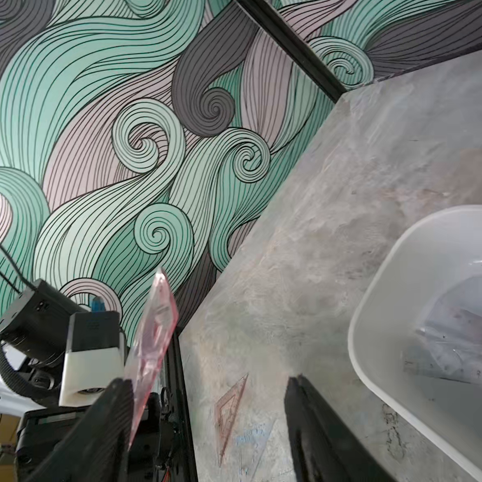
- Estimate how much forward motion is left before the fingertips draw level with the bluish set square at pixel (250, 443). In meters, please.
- 0.156 m from the fingertips.
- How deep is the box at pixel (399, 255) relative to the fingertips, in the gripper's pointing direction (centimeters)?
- The box at pixel (399, 255) is 17.0 cm ahead.
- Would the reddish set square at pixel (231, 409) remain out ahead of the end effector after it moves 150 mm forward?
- Yes.
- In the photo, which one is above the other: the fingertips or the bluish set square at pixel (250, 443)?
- In the photo, the fingertips are above the bluish set square at pixel (250, 443).
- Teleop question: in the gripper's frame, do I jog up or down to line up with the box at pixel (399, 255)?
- To aim directly at the box at pixel (399, 255), the end effector must shift, in its own frame, down.
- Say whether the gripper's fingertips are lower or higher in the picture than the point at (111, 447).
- The gripper's fingertips are higher in the picture.
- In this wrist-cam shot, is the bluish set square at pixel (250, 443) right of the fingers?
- Yes.
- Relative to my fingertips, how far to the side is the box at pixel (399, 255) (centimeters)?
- I'd say 18.7 cm right.
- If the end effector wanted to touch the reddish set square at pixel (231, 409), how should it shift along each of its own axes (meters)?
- You'd move 0.042 m right, 0.342 m down and 0.216 m forward.
